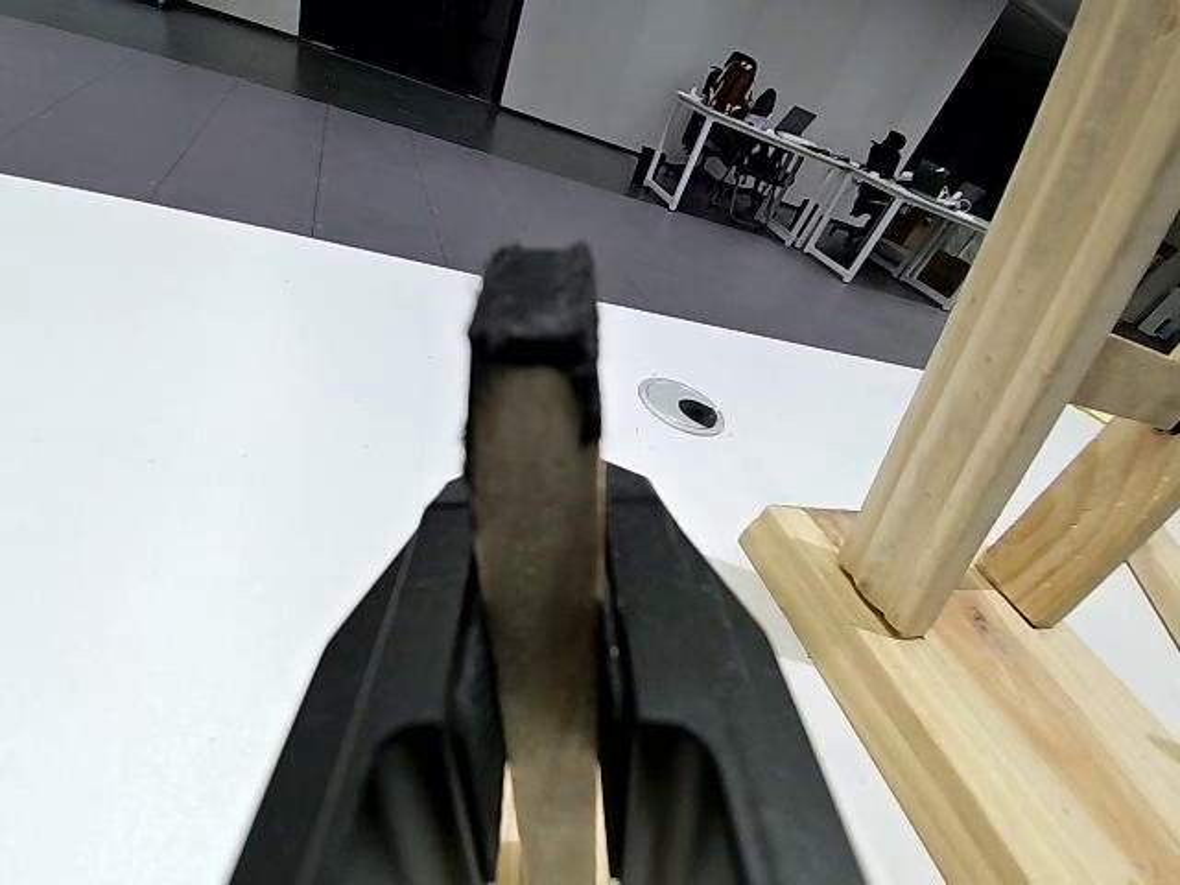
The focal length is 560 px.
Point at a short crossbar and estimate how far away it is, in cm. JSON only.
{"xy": [537, 555], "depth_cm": 5.9}
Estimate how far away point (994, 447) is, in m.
0.179
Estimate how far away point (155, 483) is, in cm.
19.3
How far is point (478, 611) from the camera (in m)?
0.063
